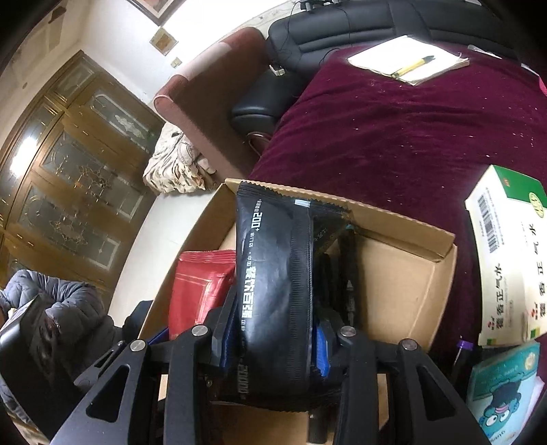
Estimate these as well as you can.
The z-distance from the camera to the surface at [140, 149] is 2312 mm.
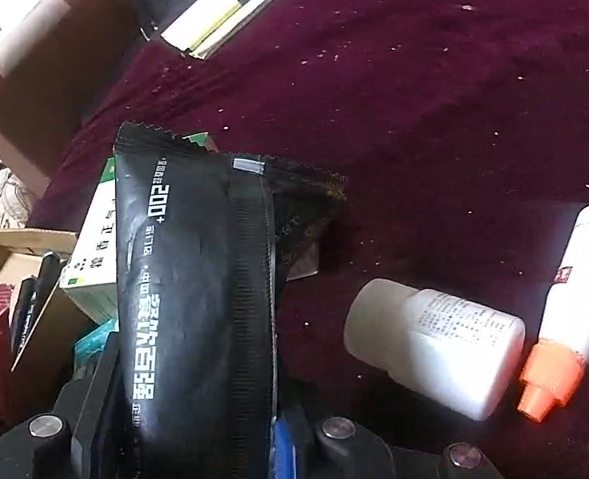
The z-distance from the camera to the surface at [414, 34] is 266 mm.
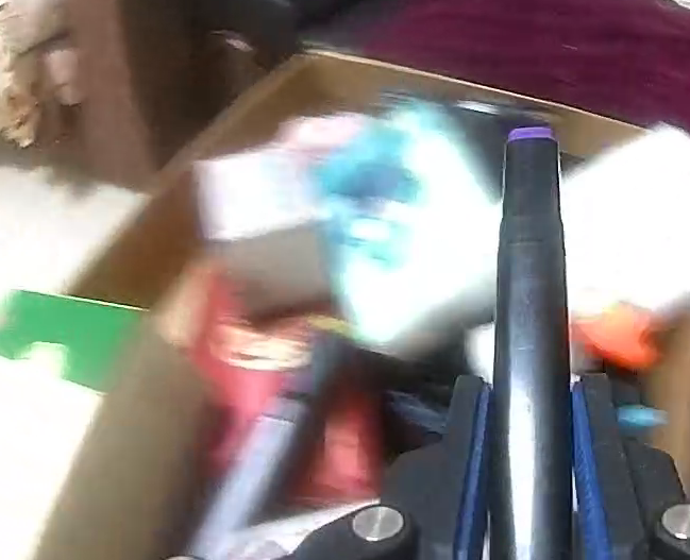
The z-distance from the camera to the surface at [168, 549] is 169 mm.
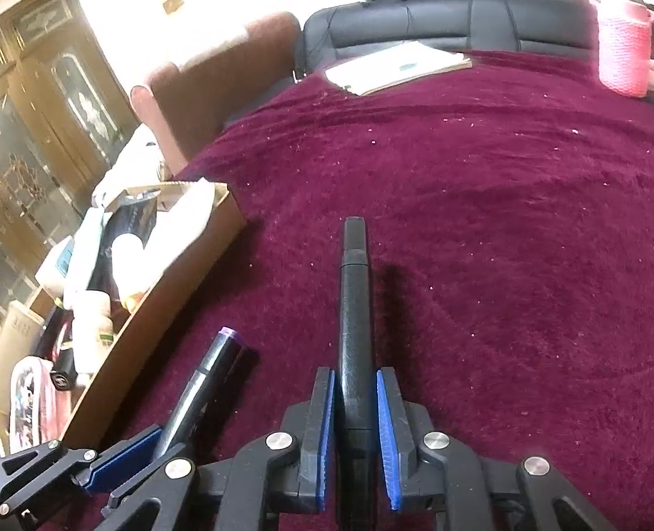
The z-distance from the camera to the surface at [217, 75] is 1203 mm.
